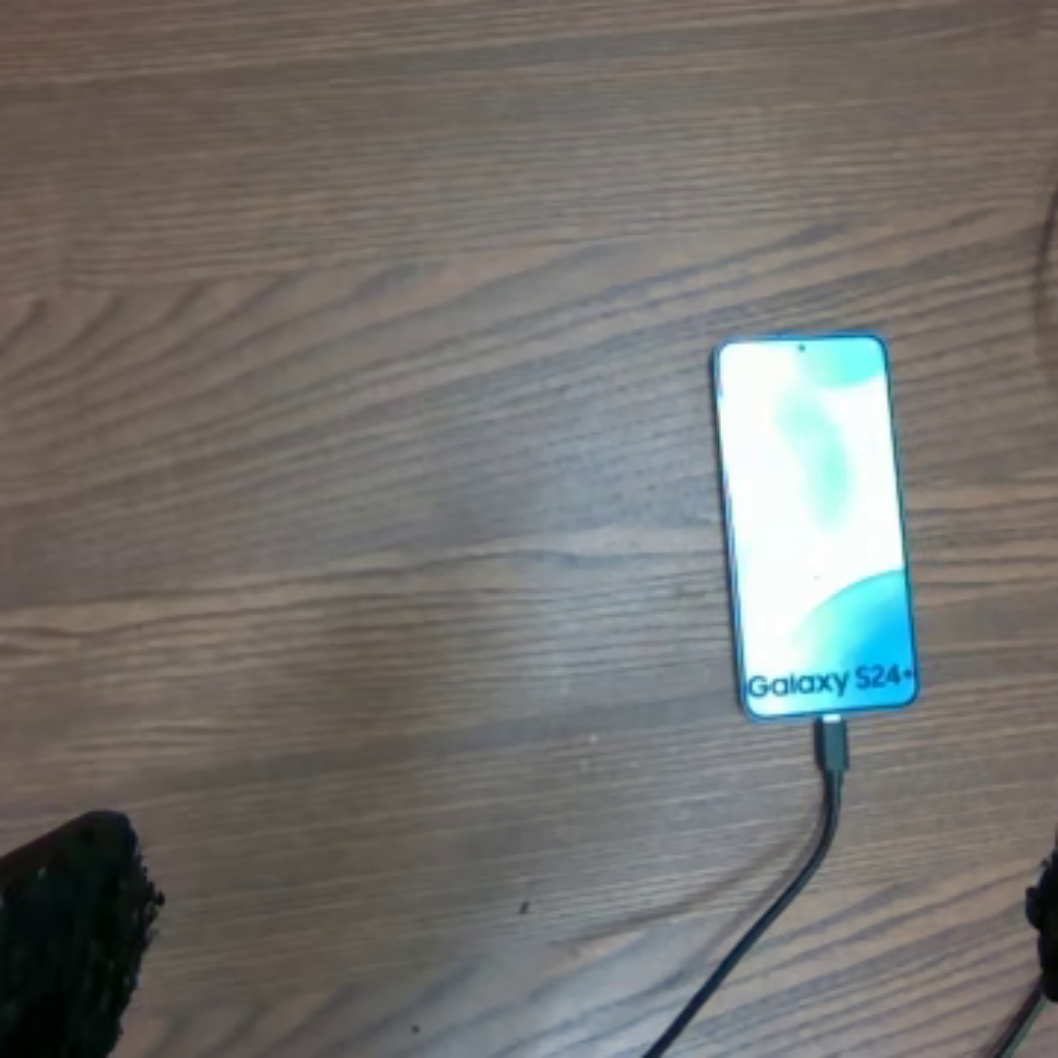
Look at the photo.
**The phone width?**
7.5 cm

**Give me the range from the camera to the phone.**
40.1 cm

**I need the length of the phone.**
15.5 cm

